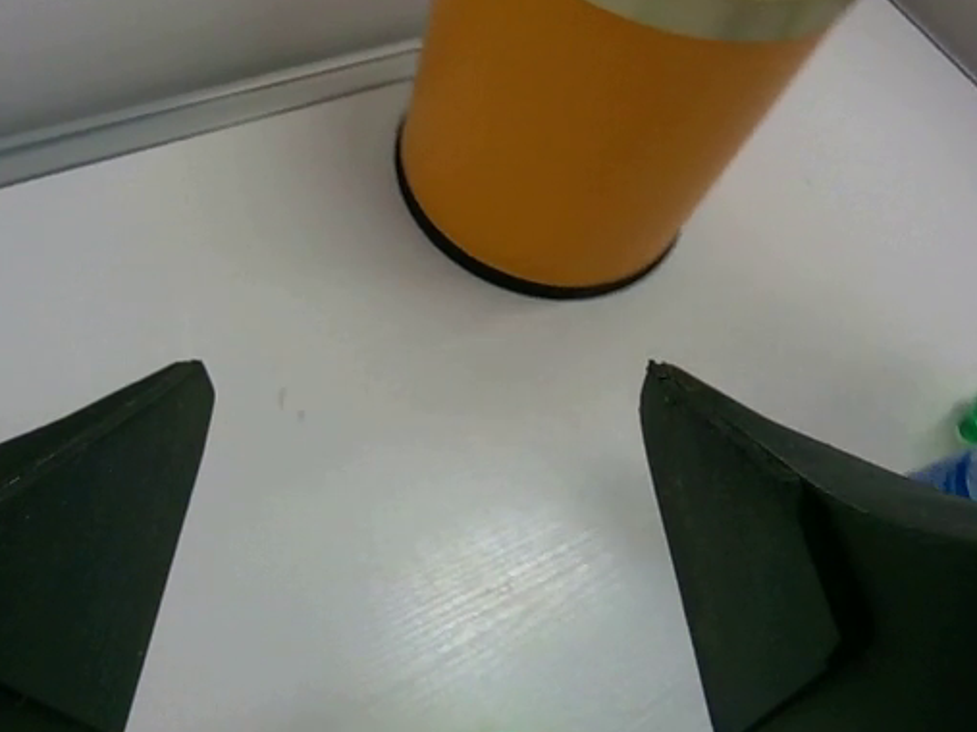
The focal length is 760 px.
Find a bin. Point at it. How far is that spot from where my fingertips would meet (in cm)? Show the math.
Where the fingertips would meet: at (418, 381), depth ≈ 14.9 cm
Bin: at (592, 83), depth ≈ 37.0 cm
Ahead = object depth - fingertip depth = 37.0 - 14.9 = 22.1 cm
Right of the fingertips ≈ 7.5 cm
Down from the fingertips ≈ -11.8 cm
Straight-line distance = sqrt(ahead^2 + right^2 + down^2) = sqrt(22.1^2 + 7.5^2 + (-11.8)^2) = 26.2 cm
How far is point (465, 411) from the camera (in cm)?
48.4
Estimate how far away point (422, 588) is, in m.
0.425
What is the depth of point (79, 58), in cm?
54.0
